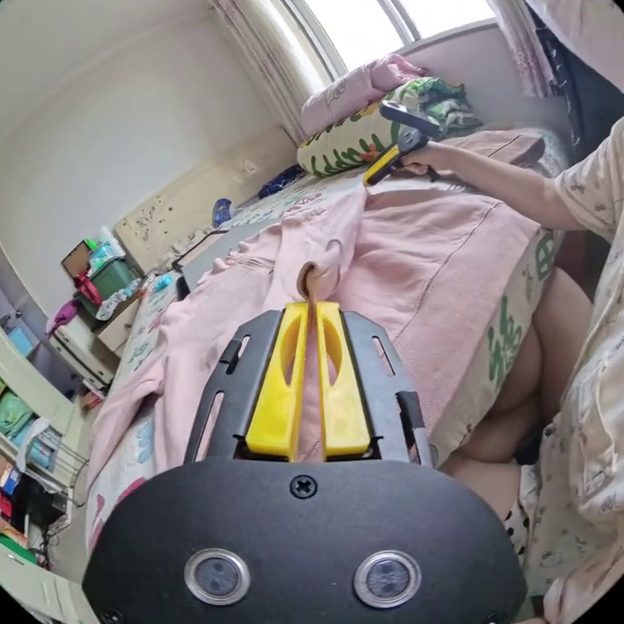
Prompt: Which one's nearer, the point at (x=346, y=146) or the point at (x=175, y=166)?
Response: the point at (x=346, y=146)

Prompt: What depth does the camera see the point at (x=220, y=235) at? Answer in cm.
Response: ~212 cm

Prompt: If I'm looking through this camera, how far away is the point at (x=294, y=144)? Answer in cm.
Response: ~311 cm

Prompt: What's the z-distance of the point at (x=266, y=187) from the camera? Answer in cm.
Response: ~271 cm

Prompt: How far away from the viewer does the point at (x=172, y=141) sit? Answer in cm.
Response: ~236 cm

